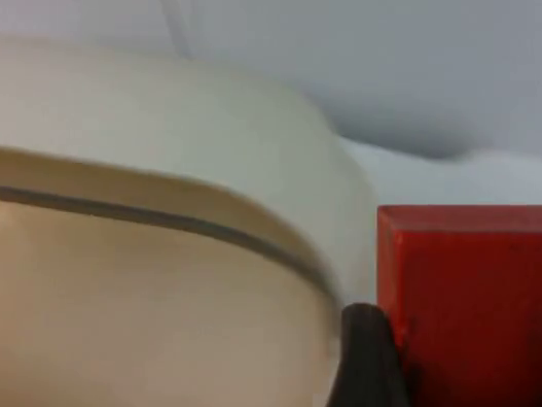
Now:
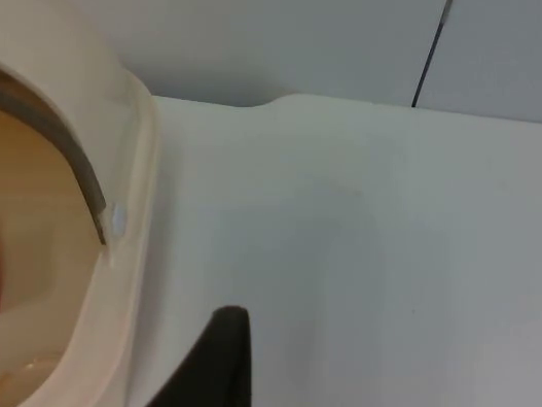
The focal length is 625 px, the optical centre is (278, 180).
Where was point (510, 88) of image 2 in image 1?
out of view
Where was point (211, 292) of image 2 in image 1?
hidden
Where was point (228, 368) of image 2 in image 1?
on the gripper
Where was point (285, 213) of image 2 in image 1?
hidden
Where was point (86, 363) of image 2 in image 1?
out of view
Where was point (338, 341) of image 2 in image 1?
out of view
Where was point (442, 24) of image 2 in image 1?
out of view
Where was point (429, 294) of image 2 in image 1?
out of view
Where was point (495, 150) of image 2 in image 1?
out of view
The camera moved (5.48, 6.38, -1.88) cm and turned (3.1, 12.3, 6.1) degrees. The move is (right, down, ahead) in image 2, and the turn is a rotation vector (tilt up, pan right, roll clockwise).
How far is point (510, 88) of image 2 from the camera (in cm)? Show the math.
In image 1: out of view, so can't triangulate
Estimated depth ≈ 55.7 cm
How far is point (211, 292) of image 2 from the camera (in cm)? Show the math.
In image 1: hidden, so can't triangulate
Estimated depth ≈ 45.9 cm
